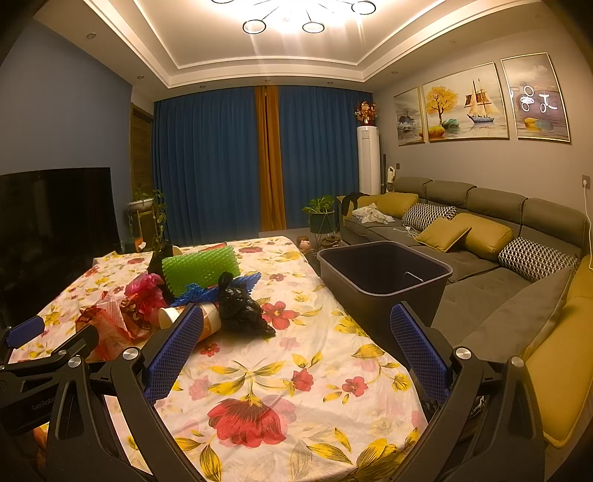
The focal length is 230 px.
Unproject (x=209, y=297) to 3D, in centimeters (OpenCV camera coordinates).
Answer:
(-13.5, 8.7, 33.4)

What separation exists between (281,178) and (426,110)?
231.9cm

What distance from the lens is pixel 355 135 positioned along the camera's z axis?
3.401 meters

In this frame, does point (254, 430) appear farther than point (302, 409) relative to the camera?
No

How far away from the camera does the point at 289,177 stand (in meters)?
3.406

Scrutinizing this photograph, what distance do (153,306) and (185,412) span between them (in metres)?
0.206

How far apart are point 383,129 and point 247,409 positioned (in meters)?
3.938

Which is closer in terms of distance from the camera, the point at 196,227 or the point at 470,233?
the point at 470,233

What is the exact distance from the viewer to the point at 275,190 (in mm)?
3409

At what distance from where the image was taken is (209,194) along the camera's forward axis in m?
3.233

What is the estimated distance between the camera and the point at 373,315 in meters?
0.327

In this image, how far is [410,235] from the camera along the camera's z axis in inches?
76.38

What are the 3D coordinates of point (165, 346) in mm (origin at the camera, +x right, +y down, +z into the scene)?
(-49, 39, 70)

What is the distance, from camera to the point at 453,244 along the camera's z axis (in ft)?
4.762

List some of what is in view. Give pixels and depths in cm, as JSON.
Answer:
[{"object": "counter", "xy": [296, 371], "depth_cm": 25.6}, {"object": "dark bin", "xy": [385, 274], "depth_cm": 55.8}]

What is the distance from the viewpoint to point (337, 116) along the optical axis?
3.270 metres

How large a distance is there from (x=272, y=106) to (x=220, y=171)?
1291mm

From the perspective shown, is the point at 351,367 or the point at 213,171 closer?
the point at 351,367
